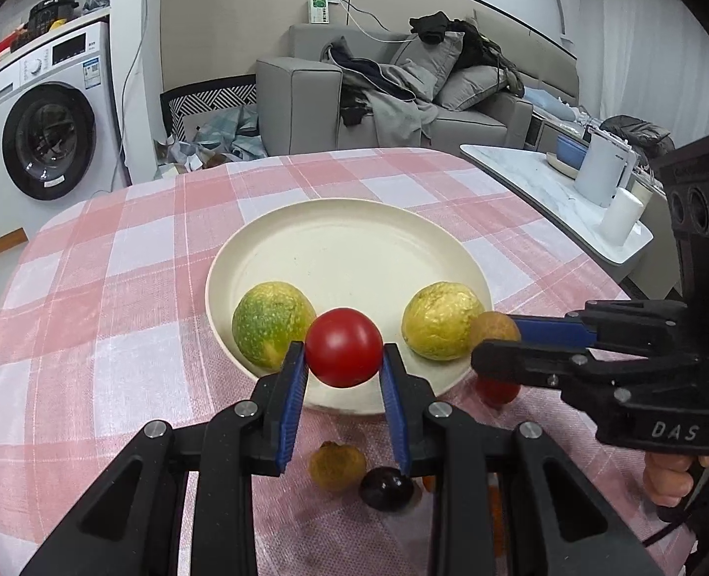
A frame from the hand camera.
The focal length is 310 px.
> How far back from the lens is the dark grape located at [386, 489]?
About 11.3 cm.
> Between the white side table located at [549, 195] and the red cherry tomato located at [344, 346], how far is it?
They're about 81.3 cm apart.
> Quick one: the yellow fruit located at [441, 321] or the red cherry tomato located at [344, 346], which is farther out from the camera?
The yellow fruit is deeper.
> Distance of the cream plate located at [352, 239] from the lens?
Close to 26.0 cm.
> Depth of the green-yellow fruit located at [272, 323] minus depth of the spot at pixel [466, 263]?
Close to -8.7 cm.
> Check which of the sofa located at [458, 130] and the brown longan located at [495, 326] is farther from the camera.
The sofa is deeper.
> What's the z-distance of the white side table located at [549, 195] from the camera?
66.5 cm, roughly.
